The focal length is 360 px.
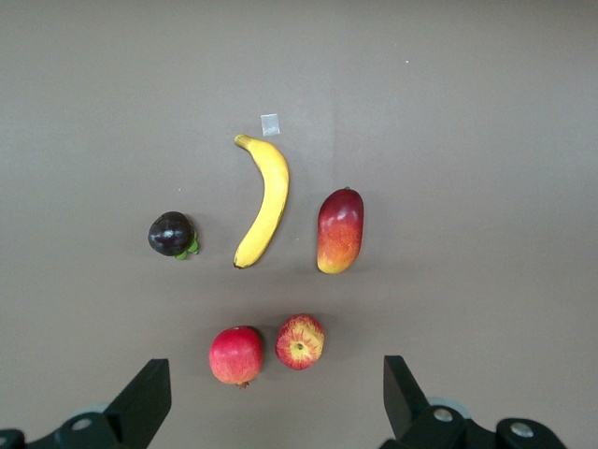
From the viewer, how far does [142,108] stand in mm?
519

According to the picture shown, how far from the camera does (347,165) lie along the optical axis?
1.738ft

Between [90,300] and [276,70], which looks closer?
[276,70]

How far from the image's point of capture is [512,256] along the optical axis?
54.5cm

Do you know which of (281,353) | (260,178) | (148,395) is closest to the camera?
(148,395)

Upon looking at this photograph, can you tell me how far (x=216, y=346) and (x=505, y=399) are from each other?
0.46 meters

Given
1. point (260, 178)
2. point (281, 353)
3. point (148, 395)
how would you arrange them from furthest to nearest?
point (260, 178)
point (281, 353)
point (148, 395)

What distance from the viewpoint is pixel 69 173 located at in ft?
1.74

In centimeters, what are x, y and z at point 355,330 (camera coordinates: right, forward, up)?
(8.3, 55.9, -15.8)

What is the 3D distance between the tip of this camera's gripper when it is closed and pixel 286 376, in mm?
438

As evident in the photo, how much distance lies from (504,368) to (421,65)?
0.48 meters

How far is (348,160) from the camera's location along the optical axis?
52.9cm

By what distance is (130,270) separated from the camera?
54.7 cm

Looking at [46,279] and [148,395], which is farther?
[46,279]

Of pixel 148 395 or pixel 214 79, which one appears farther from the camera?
pixel 214 79

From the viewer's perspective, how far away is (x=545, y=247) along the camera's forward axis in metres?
0.54

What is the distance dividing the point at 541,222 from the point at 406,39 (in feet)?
1.10

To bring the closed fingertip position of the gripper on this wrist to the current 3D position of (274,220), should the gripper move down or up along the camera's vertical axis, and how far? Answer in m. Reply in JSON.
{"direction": "up", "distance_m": 0.074}

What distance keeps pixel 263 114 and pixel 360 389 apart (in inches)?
17.57

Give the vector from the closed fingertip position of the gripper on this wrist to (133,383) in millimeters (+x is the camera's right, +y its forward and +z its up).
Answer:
(-49, -37, 7)

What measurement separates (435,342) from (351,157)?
314 millimetres

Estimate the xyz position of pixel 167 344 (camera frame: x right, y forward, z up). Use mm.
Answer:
(-209, 561, -181)

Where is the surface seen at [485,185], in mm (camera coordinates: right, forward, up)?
(271, 533, 63)

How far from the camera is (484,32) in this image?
0.51m

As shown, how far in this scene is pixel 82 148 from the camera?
1.722 ft

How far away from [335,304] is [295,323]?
0.08 m

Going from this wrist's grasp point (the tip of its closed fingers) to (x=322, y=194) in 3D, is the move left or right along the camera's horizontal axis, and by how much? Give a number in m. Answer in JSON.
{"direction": "right", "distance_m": 0.041}
